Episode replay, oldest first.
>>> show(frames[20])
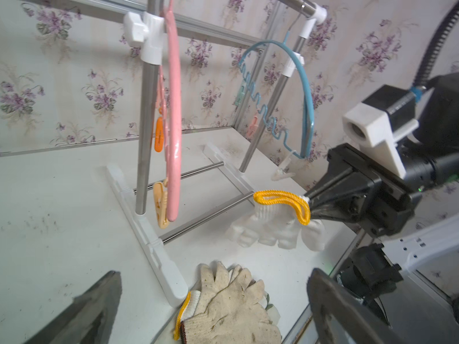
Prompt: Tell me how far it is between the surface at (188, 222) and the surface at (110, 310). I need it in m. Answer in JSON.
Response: {"answer_m": 0.452}

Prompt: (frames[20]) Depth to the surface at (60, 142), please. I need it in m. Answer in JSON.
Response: {"answer_m": 0.572}

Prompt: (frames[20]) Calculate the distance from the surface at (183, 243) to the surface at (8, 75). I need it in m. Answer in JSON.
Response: {"answer_m": 0.562}

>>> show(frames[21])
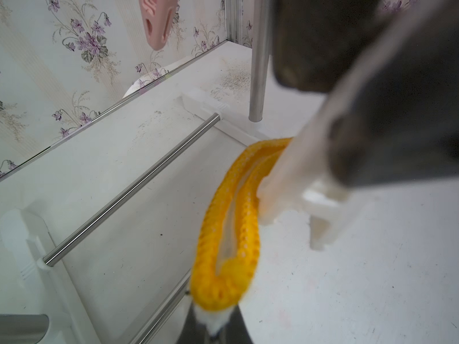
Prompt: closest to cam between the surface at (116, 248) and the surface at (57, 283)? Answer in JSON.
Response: {"answer": "surface at (57, 283)"}

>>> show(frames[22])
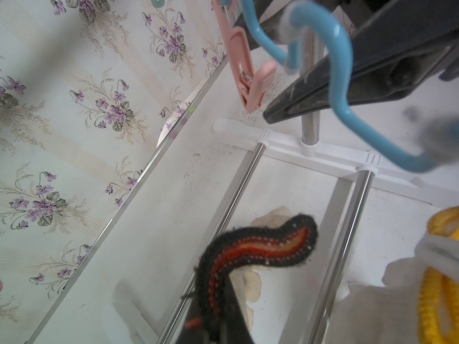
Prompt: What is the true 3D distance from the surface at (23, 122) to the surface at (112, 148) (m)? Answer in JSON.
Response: {"answer_m": 0.153}

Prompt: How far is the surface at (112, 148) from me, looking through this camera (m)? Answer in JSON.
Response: {"answer_m": 0.432}

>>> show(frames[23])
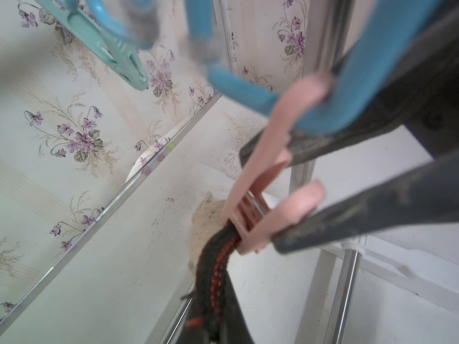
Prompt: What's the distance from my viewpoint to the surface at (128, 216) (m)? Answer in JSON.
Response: {"answer_m": 0.385}

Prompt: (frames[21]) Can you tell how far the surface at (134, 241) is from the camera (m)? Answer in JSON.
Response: {"answer_m": 0.284}

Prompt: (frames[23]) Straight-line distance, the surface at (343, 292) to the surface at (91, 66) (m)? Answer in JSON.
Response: {"answer_m": 0.511}

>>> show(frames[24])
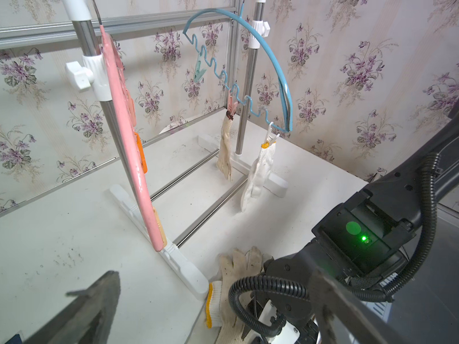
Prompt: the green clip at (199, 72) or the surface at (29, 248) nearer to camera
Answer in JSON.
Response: {"answer": "surface at (29, 248)"}

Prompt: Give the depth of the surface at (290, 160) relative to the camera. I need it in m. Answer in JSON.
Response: {"answer_m": 0.774}

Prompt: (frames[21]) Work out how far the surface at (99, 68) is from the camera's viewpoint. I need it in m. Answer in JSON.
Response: {"answer_m": 0.444}

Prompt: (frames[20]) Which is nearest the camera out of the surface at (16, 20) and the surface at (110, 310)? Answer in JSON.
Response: {"answer": "surface at (110, 310)"}

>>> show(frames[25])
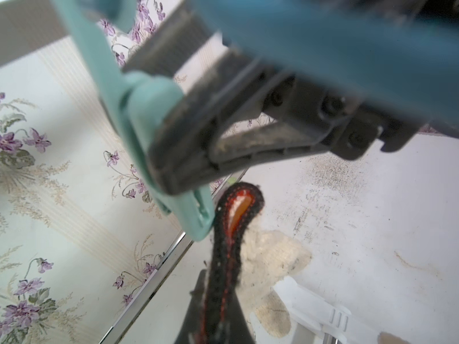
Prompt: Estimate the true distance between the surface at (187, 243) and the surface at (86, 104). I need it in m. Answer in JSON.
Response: {"answer_m": 0.283}

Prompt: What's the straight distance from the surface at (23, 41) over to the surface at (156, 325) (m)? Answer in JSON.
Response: {"answer_m": 0.381}

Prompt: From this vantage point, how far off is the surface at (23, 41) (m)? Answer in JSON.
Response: {"answer_m": 0.184}

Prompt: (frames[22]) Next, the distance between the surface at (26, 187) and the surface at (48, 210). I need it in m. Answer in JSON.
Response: {"answer_m": 0.060}

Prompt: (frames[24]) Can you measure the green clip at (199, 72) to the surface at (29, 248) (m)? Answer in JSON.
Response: {"answer_m": 0.802}

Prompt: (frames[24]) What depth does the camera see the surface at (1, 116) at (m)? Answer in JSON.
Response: {"answer_m": 0.429}

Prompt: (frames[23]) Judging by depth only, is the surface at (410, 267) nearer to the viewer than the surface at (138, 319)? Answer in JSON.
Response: {"answer": true}

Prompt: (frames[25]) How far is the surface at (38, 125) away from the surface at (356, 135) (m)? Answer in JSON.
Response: {"answer_m": 0.306}

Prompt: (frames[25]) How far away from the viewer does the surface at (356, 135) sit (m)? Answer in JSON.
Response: {"answer_m": 0.082}

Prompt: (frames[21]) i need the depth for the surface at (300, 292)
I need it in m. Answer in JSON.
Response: {"answer_m": 0.244}

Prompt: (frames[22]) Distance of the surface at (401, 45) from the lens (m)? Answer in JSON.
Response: {"answer_m": 0.070}

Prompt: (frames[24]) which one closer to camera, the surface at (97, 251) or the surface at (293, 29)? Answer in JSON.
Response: {"answer": "surface at (97, 251)"}

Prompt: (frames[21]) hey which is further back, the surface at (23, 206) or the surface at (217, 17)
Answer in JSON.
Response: {"answer": "surface at (217, 17)"}

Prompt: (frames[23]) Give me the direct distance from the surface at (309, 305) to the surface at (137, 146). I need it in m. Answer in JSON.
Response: {"answer_m": 0.448}

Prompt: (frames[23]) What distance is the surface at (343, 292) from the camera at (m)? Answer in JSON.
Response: {"answer_m": 0.245}

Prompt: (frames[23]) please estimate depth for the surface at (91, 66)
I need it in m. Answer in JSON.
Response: {"answer_m": 0.334}

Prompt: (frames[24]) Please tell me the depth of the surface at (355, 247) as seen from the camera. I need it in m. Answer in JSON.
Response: {"answer_m": 0.238}

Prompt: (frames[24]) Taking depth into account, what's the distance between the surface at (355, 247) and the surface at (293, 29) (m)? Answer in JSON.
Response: {"answer_m": 0.769}

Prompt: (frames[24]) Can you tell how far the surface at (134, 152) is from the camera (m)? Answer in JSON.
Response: {"answer_m": 0.177}

